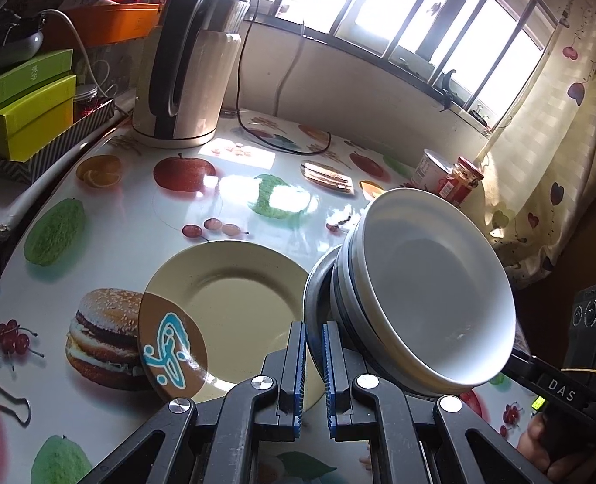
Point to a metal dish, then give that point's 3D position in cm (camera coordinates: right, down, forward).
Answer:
[319,291], at (1.0, 2.4, 12.9)

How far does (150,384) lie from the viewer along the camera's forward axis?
150 millimetres

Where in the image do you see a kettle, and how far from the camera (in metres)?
(184, 69), 0.265 metres

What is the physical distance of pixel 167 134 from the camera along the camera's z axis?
0.323 m

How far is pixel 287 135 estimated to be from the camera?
50.7 cm

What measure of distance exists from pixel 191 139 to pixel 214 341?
0.981 ft

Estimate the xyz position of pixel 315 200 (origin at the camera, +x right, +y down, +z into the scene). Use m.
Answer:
(0.024, -0.058, 0.372)

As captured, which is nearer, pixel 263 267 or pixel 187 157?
pixel 263 267

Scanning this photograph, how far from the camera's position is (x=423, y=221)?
149mm

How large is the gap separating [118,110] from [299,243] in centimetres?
44.2

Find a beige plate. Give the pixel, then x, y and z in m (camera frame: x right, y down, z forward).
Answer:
(227,309), at (-0.053, 0.050, 0.192)

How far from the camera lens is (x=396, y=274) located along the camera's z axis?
0.492 feet

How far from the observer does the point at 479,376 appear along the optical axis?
9.5 cm

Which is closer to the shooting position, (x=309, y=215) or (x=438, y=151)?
(x=309, y=215)

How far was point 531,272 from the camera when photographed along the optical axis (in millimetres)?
540

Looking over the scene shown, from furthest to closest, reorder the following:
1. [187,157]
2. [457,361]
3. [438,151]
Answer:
[438,151]
[187,157]
[457,361]

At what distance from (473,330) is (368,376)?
0.330 ft

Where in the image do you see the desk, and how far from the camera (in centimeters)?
(97, 213), 22.5 centimeters

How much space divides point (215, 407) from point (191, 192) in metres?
0.271

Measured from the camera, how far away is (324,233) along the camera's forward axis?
0.328 meters

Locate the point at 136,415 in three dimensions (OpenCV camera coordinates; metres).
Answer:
(-0.113, 0.115, 0.130)
